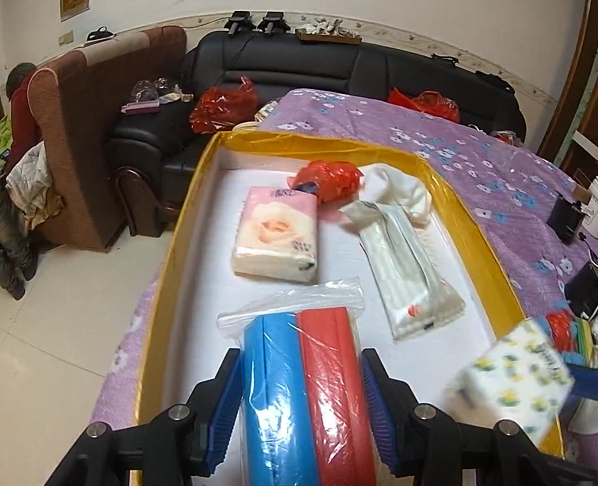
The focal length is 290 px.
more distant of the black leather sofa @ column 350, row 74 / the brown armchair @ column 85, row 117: black leather sofa
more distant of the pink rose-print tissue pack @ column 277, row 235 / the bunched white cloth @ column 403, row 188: bunched white cloth
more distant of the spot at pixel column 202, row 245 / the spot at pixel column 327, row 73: spot at pixel column 327, row 73
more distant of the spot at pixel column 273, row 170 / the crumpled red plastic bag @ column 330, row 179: spot at pixel column 273, row 170
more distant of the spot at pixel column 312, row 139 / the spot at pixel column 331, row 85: spot at pixel column 331, row 85
